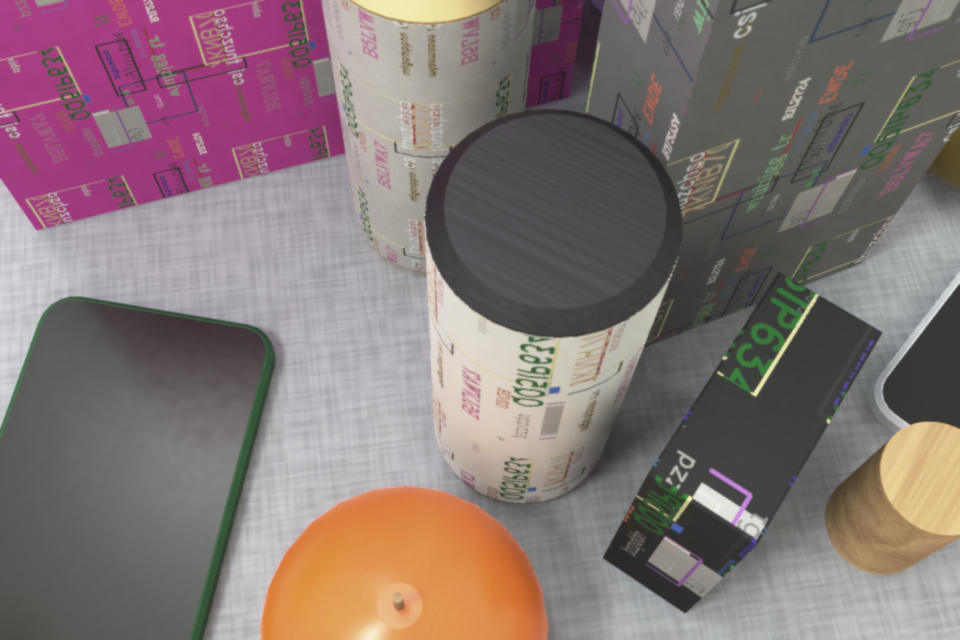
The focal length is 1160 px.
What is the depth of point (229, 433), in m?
0.344
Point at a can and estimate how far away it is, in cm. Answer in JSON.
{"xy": [541, 294], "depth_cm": 22.6}
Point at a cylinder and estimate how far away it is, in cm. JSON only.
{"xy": [899, 501], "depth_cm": 29.8}
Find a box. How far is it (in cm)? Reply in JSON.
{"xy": [741, 444], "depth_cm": 26.2}
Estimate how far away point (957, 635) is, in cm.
33.3
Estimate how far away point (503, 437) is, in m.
0.288
